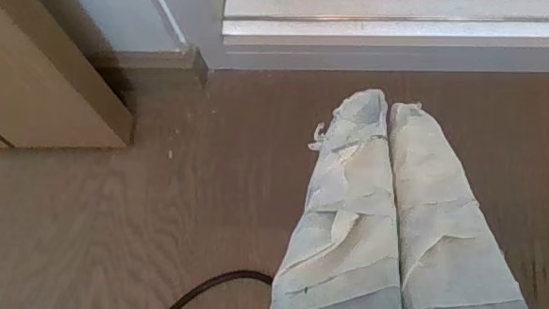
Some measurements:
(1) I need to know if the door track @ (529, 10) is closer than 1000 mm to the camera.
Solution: Yes.
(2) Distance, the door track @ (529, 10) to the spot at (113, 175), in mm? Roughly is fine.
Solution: Roughly 573 mm.
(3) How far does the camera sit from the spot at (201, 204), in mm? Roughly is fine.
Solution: Roughly 783 mm.
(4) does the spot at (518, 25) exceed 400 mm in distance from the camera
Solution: Yes.
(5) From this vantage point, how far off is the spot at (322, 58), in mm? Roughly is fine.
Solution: Roughly 822 mm.
